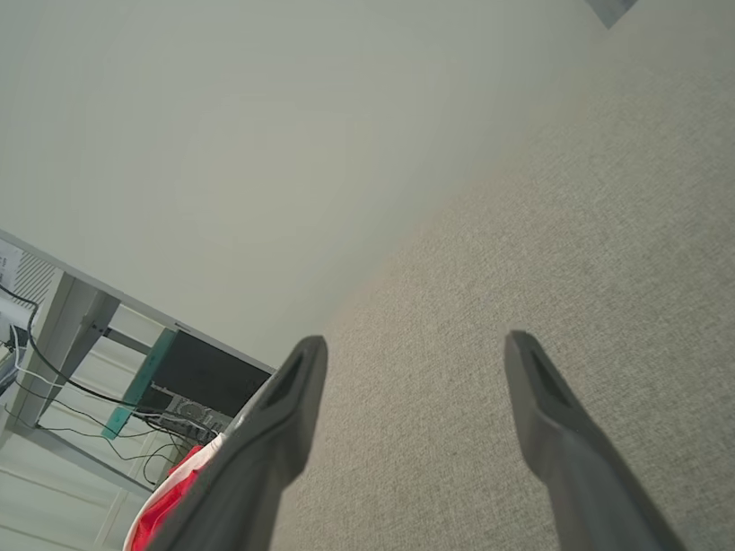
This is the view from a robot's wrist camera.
**Question:** Please compute the straight-line distance between the point at (518,196) and the point at (712,540). (in centimetres) Leave out the unit.
**Answer:** 23.3

**Question:** Which of the point at (714,149) or the point at (270,98) is the shorter distance from the camera?
**Answer:** point at (714,149)

**Question:** Need depth of the point at (356,220) from the camera. (in centimetres) Leave out the unit.
**Answer:** 81.7

**Question:** Between the point at (608,282) and the point at (532,72), which is further from where the shot was taken?
**Answer:** point at (532,72)

**Question:** Which has the lower depth value, the point at (518,196) or the point at (712,540)?
**Answer:** point at (712,540)

